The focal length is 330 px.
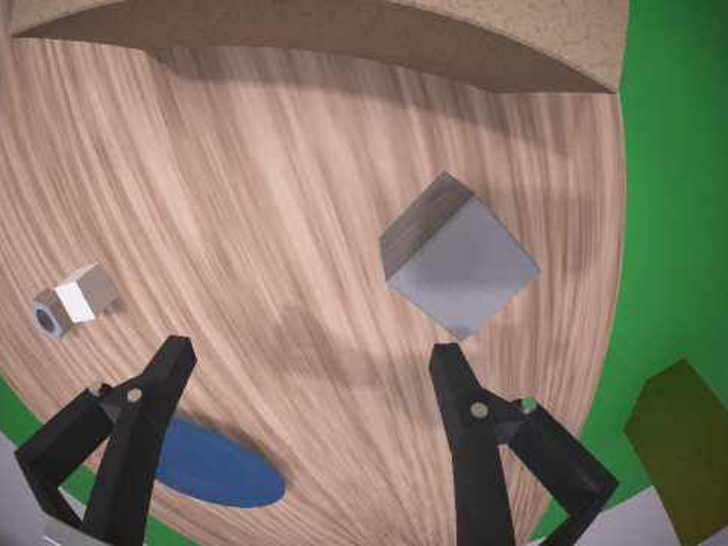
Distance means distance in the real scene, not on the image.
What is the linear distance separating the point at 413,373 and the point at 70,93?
0.258m

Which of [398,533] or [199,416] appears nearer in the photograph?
[199,416]

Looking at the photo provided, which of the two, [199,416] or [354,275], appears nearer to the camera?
[354,275]

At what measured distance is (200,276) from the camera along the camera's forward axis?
15.9 centimetres

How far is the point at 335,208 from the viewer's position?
0.145 m

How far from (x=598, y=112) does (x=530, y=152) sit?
0.048 m

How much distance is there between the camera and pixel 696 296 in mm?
1021

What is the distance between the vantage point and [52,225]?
139mm

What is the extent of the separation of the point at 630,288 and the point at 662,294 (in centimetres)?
25.7

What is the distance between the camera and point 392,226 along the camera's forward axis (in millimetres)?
146

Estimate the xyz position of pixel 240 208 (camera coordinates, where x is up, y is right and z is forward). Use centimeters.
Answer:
(3.0, -5.7, 14.3)

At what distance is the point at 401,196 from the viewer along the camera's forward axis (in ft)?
0.469

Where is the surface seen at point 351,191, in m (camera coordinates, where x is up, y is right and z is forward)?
(0.036, -0.006, 0.141)

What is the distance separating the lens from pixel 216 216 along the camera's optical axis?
0.472 ft

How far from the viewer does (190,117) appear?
0.121 metres

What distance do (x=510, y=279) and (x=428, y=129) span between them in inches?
2.76

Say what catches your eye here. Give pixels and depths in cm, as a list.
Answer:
- nut (55, 313): 15.3 cm
- block (454, 258): 11.0 cm
- plate (216, 469): 25.0 cm
